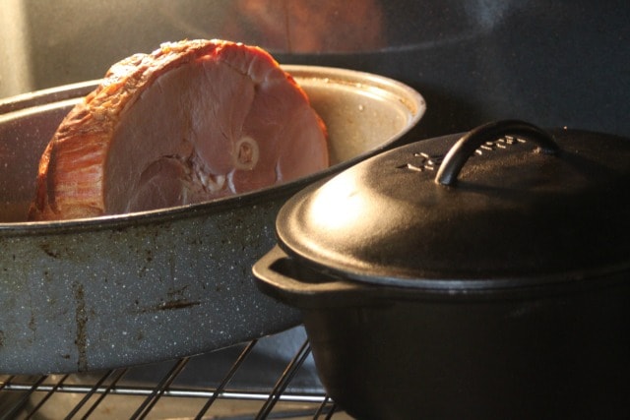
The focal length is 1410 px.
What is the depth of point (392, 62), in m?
1.216
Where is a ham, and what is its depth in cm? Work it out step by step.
Location: (179, 134)
Edges: (40, 169), (306, 101)
Size in pixels = √((306 - 40)² + (169 - 101)²) = 275 px
Real size ≈ 20.6 cm
Depth = focal length × real size / size in pixels = 1410 × 20.6 / 275 = 105.6 cm
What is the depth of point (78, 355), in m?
0.922
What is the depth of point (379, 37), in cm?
121.0
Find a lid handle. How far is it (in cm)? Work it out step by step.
Location: (489, 136)
Edges: (442, 160), (543, 130)
Size in pixels = √((543 - 442)² + (160 - 130)²) = 105 px
Real size ≈ 5.9 cm
Depth = focal length × real size / size in pixels = 1410 × 5.9 / 105 = 79.2 cm
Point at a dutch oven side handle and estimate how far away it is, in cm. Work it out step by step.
Location: (308, 286)
Edges: (252, 270), (383, 304)
Size in pixels = √((383 - 252)² + (304 - 270)²) = 135 px
Real size ≈ 7.3 cm
Depth = focal length × real size / size in pixels = 1410 × 7.3 / 135 = 76.2 cm
